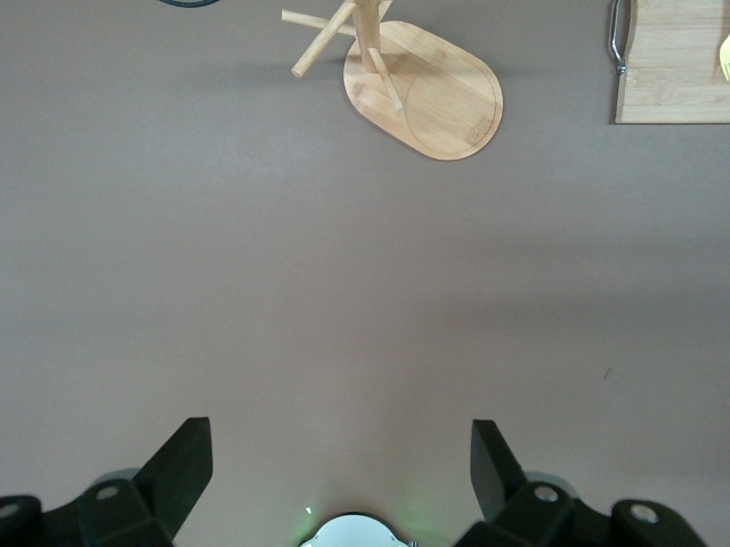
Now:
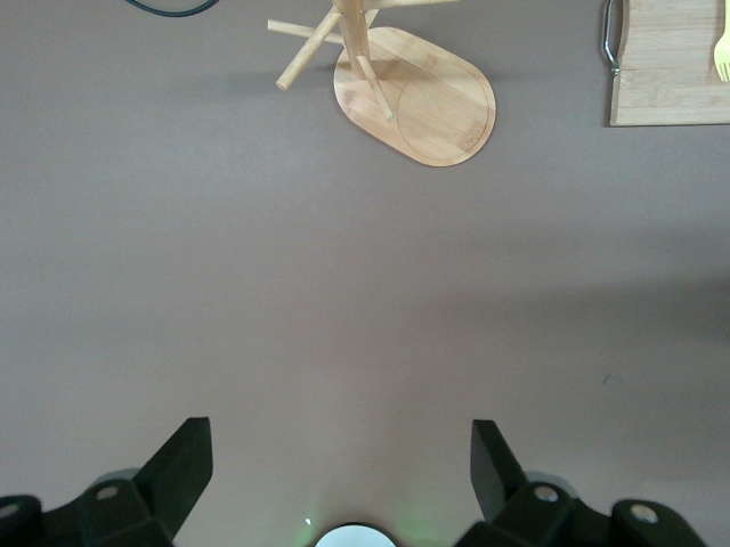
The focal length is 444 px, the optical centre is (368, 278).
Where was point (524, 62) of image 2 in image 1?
[531, 58]
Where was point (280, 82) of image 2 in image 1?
[295, 69]
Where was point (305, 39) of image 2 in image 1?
[318, 29]
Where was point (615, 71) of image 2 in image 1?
[621, 69]
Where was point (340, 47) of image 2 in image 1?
[352, 39]
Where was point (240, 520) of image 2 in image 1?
[241, 507]
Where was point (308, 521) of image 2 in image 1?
[309, 510]
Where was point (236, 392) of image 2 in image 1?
[240, 380]
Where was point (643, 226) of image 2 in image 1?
[646, 223]
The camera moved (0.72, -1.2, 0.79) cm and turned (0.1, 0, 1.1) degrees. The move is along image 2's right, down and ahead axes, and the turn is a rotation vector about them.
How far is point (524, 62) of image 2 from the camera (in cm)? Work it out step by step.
In image 1: (531, 58)
Lens distortion: small
Corrected for the turn = (531, 58) rotated by (-0.1, 0, -1.1) degrees = (527, 56)
Disparity in y = 56 - 62 = -6 px, too small to triangulate
Depth by eye ~ 56.8 cm
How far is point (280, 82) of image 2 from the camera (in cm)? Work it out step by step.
In image 1: (295, 69)
Lens distortion: small
Corrected for the turn = (295, 69) rotated by (-0.1, 0, -1.1) degrees = (291, 71)
Disparity in x = 291 - 280 = 11 px
Pixels from centre = 291 - 368 = -77 px
Depth = (focal length * move right - pixels from centre * move ahead) / disparity = (444 * 0.72 - (-77) * 0.79) / 11 = (319.68 - (-60.83)) / 11 = 380.51 / 11 = 34.6 cm
